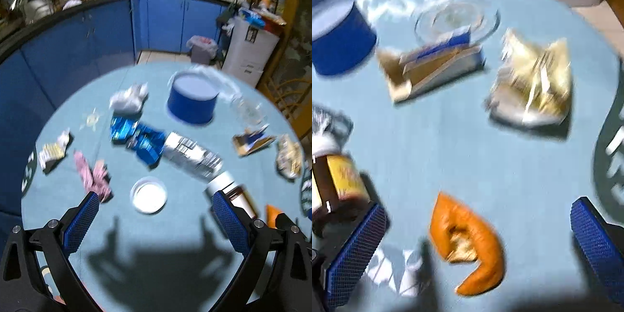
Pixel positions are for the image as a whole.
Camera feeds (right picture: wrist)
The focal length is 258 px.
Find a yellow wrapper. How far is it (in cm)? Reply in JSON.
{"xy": [535, 81], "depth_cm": 16.2}
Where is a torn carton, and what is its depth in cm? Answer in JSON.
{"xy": [432, 69], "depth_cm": 19.0}
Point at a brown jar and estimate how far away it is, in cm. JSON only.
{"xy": [329, 182], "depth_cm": 12.8}
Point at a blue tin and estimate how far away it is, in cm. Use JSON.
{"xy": [338, 42], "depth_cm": 20.1}
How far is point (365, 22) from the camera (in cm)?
22.6
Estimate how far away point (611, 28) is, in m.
1.031
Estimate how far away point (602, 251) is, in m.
0.079
